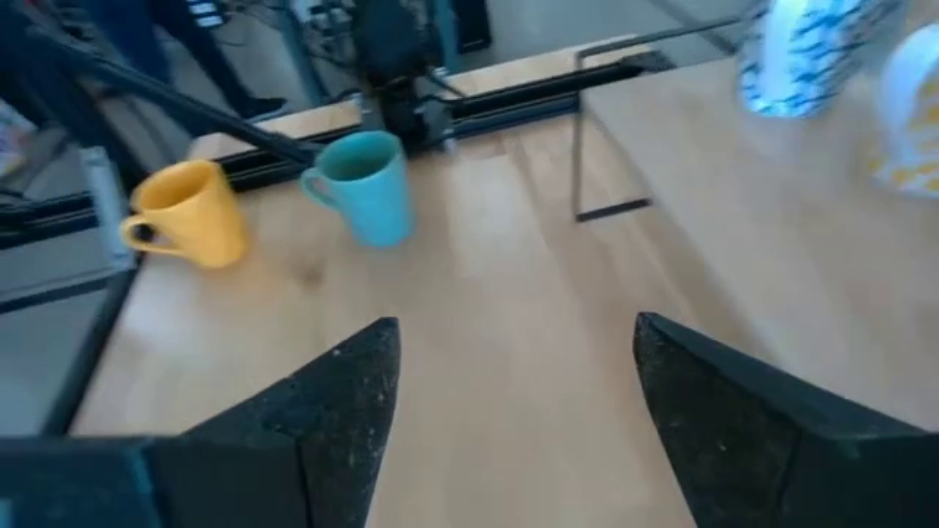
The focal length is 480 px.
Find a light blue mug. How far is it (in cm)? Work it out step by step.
Location: (373, 182)
Edges: (328, 146), (412, 219)
Size in the image = √((412 − 328)² + (219 − 146)²) = 111 px
Actual size ≈ 11.5 cm
Distance from the camera = focal length × actual size / size in the image = 480 × 11.5 / 111 = 49.7 cm
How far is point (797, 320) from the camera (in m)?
0.223
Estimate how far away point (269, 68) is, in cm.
259.9
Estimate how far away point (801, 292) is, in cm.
23.3
